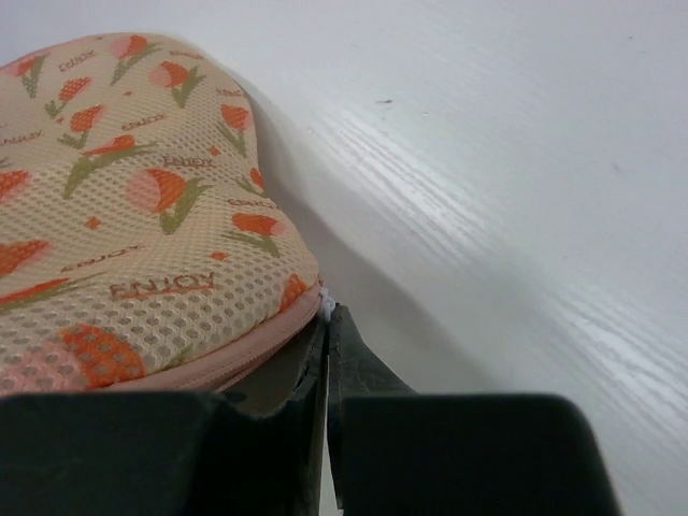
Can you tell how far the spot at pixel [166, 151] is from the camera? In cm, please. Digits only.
18.0
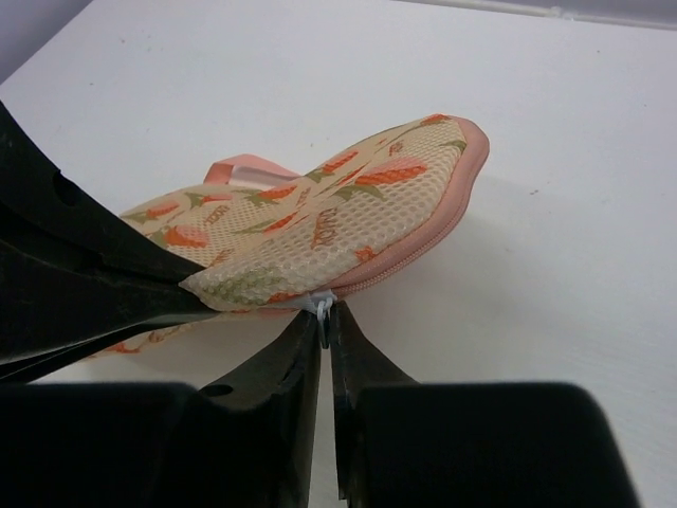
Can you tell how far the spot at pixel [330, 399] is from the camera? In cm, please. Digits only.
25.3
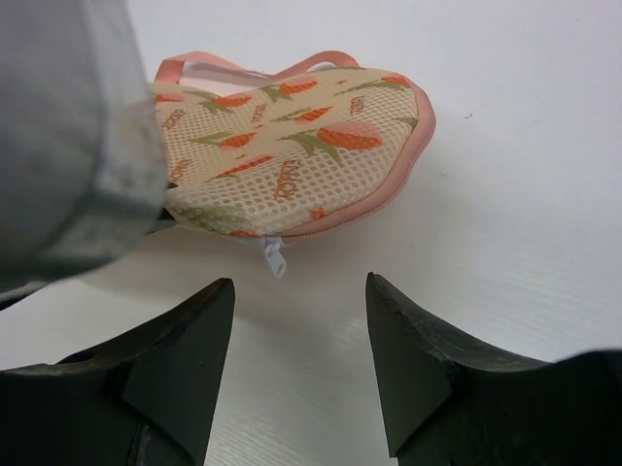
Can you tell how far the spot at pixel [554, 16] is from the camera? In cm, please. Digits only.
28.2
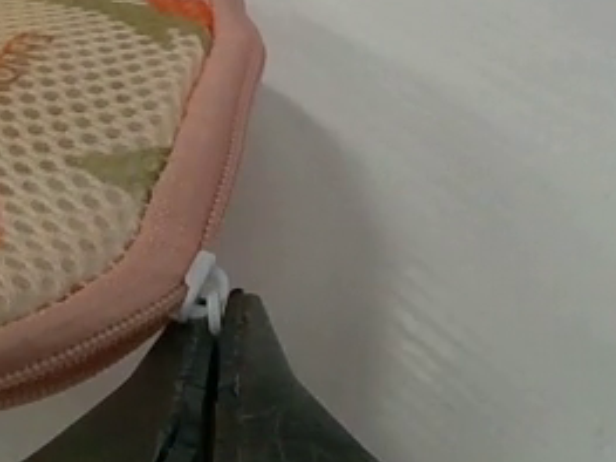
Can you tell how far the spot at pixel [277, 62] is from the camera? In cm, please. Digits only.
25.0
